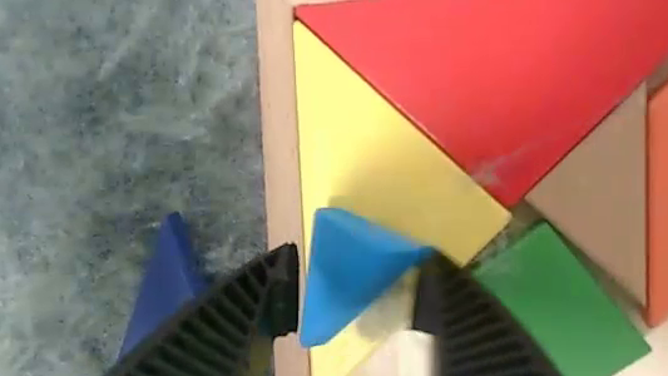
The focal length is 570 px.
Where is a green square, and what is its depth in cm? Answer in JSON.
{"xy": [555, 308], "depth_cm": 13.5}
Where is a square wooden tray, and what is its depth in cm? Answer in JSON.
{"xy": [271, 163], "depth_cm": 15.7}
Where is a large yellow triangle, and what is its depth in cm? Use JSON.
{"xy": [367, 168], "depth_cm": 14.6}
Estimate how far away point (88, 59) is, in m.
0.18
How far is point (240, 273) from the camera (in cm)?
11.2
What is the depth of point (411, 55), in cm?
14.1
